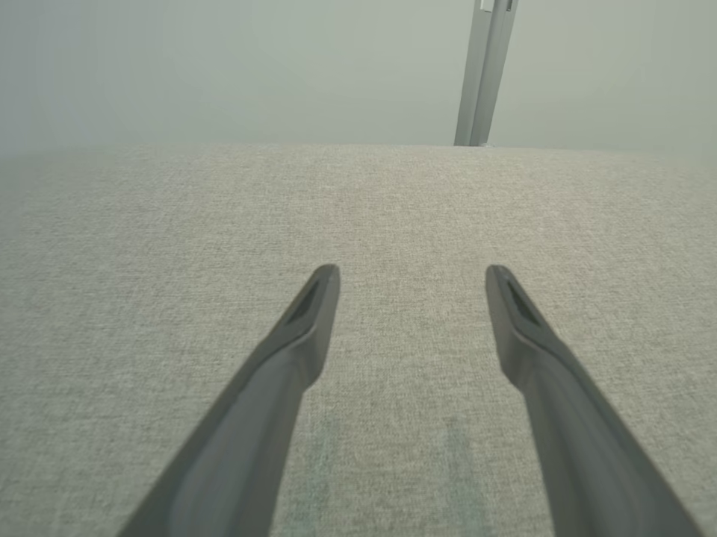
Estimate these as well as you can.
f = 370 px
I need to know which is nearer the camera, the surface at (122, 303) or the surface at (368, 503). The surface at (368, 503).
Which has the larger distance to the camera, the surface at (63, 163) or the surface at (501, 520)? The surface at (63, 163).
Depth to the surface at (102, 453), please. 137 millimeters.
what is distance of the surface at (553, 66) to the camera 592 millimeters.
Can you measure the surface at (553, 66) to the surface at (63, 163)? 697 millimeters.
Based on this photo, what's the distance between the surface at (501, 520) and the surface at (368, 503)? 44 millimeters.
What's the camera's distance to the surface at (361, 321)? 176 millimeters.
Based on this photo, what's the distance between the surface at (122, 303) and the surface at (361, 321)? 115 millimeters.
